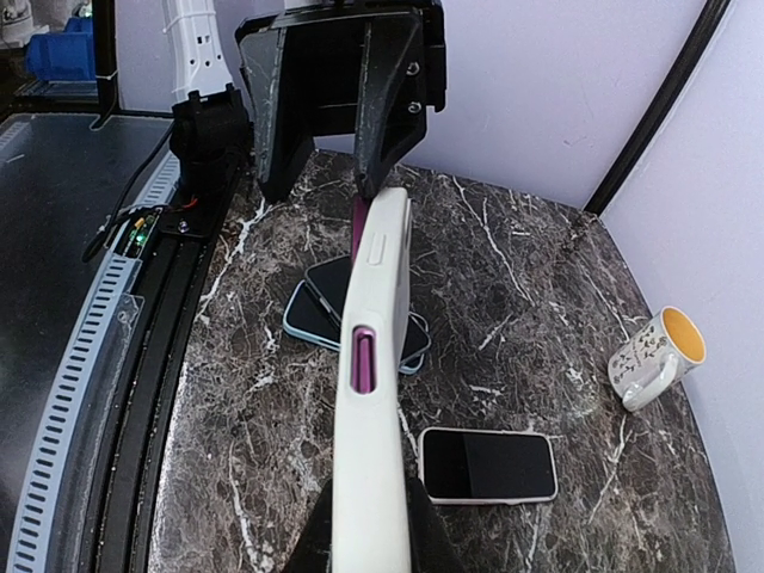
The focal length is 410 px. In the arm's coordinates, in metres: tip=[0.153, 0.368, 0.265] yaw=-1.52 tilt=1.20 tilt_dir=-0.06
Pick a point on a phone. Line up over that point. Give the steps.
Phone: at (362, 357)
Going straight down, the gripper lands at: (286, 556)
Error right in the picture ~ -0.011 m, ignoring height (the point only appears right of the landing spot because of the viewpoint)
Error up in the picture ~ 0.021 m
Picture right, in the arm's axes = (cos(yaw), sin(yaw)) = (cos(-1.52), sin(-1.52)) = (0.051, -0.999)
Picture up, in the arm's axes = (-sin(yaw), cos(yaw)) = (0.999, 0.051)
Move = error right * picture right + error up * picture up = -0.011 * (0.051, -0.999) + 0.021 * (0.999, 0.051) = (0.020, 0.012) m
Target = tip + move = (0.153, 0.368) + (0.020, 0.012) = (0.173, 0.380) m
Distance to move = sqrt(0.020**2 + 0.012**2) = 0.023 m
Already lined up (within 0.02 m)? 0.023 >= 0.02, so no
